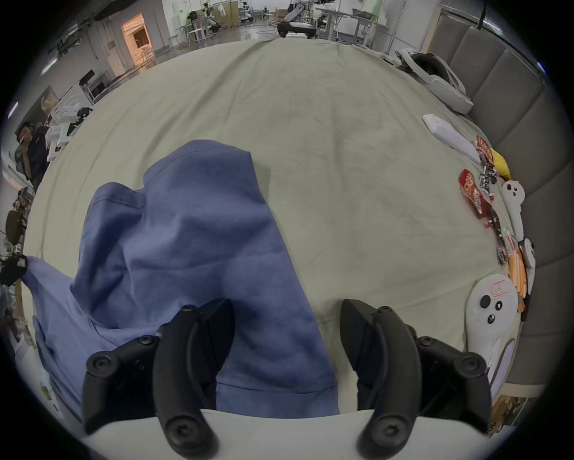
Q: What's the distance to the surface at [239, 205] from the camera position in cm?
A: Around 11.1 cm.
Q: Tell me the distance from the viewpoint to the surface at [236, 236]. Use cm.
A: Around 10.8 cm.
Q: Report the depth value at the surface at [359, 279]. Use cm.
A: Around 10.3 cm.
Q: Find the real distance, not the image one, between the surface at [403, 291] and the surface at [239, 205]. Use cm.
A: Around 13.2 cm.
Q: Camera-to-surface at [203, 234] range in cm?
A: Around 10.8 cm.
